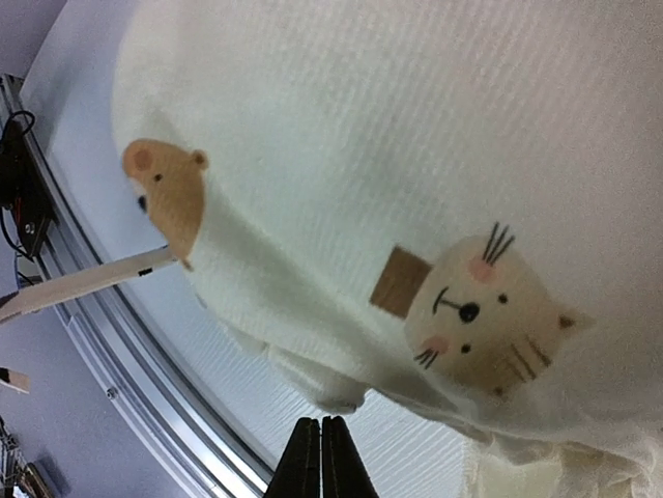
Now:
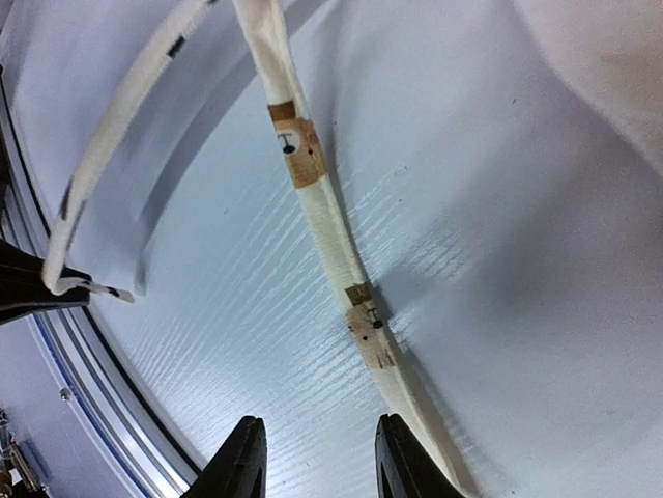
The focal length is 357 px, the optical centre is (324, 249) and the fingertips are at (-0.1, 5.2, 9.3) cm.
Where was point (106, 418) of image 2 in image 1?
[155, 407]
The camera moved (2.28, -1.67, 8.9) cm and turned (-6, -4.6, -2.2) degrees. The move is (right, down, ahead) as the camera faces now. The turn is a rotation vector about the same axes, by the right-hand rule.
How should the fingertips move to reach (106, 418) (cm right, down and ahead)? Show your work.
Same point in image 1: (155, 407)
Lens distortion: too large to triangulate
Estimated depth ≈ 19.5 cm
Right of the camera ≈ -15.1 cm
Down from the camera ≈ 11.6 cm
From the fingertips = (right, down, depth) - fingertips = (-15.1, 11.6, 19.5) - (-0.1, 5.2, 9.3) = (-15.0, 6.4, 10.2) cm
Between the fingers? no
